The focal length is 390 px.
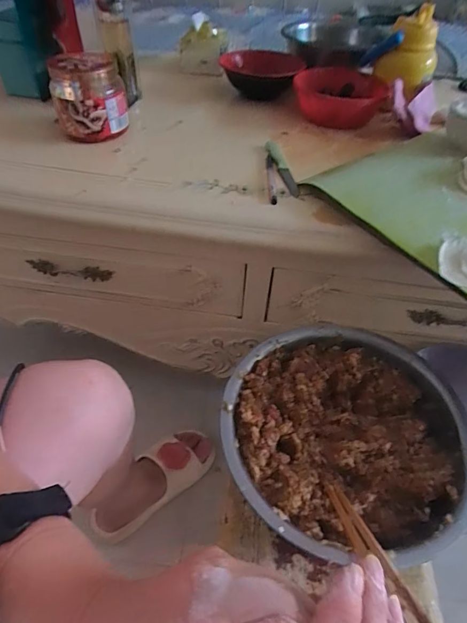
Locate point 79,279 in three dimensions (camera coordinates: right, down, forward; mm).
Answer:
(-254, -52, 637)

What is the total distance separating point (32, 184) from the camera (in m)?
0.54

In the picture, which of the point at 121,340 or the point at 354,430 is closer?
the point at 354,430

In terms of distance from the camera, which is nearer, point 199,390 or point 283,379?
point 283,379

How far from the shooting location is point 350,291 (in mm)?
574

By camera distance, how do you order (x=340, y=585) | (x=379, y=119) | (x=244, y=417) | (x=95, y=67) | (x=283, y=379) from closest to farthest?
(x=340, y=585) < (x=244, y=417) < (x=283, y=379) < (x=95, y=67) < (x=379, y=119)

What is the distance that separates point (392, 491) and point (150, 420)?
61.7cm

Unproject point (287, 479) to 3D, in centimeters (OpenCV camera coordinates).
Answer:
(5.2, 16.1, 37.0)

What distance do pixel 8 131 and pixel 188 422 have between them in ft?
2.19

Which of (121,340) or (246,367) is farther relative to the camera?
(121,340)

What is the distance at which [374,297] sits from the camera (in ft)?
1.89

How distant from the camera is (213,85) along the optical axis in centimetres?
86.3

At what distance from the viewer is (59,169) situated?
0.56 m

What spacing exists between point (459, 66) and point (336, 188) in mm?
1190

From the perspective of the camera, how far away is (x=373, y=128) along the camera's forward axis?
0.71 meters

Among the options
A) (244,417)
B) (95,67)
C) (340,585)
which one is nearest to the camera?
(340,585)

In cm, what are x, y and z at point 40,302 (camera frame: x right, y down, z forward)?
(-35.1, -1.6, 70.4)

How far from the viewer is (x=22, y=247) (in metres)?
0.60

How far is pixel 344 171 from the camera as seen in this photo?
0.57 m

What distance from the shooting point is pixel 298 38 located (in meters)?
0.81

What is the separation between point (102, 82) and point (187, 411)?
0.66m

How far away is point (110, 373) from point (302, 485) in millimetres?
216

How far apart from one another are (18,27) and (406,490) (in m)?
0.88
